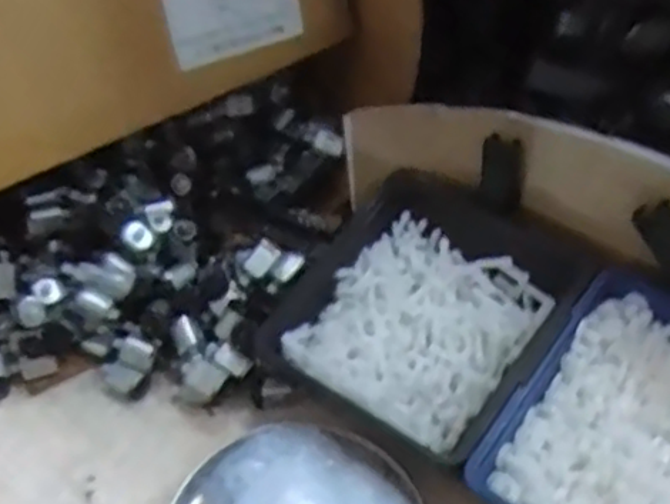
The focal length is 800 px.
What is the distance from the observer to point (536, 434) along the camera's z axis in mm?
444

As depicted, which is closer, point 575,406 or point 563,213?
point 575,406

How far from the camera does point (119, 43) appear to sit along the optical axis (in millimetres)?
482

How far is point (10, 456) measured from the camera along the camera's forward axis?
47.9 centimetres

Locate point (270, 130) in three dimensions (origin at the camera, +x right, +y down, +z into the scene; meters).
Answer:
(-0.050, -0.093, 0.622)

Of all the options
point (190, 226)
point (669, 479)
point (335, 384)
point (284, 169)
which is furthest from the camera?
point (284, 169)

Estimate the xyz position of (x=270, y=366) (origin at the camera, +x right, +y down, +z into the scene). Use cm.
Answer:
(-4.1, 7.1, 49.6)

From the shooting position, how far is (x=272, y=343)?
50.0 cm

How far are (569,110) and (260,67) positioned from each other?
0.20 metres

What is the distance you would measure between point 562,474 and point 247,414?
19.2 cm

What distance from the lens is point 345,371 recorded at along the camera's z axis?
483 mm

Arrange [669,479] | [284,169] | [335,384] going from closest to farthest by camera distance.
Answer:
[669,479], [335,384], [284,169]

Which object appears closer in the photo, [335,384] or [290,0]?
[335,384]

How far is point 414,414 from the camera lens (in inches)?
18.39

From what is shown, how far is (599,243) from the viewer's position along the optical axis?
0.50 meters

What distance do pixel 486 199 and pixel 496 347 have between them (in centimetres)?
9.8

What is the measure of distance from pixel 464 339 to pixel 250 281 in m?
0.14

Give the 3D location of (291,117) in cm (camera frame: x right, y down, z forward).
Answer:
(-3.4, -10.3, 62.6)

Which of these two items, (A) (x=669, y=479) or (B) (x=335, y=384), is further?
(B) (x=335, y=384)

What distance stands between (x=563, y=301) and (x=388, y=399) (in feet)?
0.39

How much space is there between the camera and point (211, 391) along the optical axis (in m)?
0.49

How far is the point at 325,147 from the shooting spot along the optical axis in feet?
1.94

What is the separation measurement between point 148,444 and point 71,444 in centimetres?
4.7
